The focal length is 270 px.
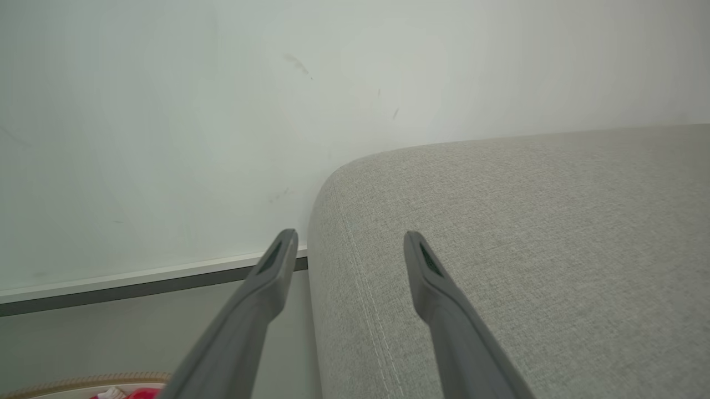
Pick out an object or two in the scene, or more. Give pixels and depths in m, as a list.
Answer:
- pale wall [222, 110]: 0.411 m

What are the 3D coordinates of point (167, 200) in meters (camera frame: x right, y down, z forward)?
(-0.333, -0.037, 0.476)

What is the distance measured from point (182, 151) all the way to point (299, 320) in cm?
36.9

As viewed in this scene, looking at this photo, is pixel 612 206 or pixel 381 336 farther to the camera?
pixel 612 206

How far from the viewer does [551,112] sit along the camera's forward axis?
535 millimetres

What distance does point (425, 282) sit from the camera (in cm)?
8.3

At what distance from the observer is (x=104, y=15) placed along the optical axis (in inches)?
12.30

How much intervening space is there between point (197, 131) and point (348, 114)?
24.3cm

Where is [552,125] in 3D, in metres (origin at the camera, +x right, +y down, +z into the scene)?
(0.417, -0.203, 0.554)

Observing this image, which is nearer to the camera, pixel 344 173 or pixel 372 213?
pixel 372 213

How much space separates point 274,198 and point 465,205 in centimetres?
38.4

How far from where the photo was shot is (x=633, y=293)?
144mm

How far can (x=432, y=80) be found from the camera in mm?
453

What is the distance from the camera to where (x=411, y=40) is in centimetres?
41.0

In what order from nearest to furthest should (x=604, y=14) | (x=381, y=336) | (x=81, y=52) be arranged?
1. (x=381, y=336)
2. (x=81, y=52)
3. (x=604, y=14)

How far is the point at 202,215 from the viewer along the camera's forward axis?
51.0 cm

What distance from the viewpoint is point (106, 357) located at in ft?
1.497

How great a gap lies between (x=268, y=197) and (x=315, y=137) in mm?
147
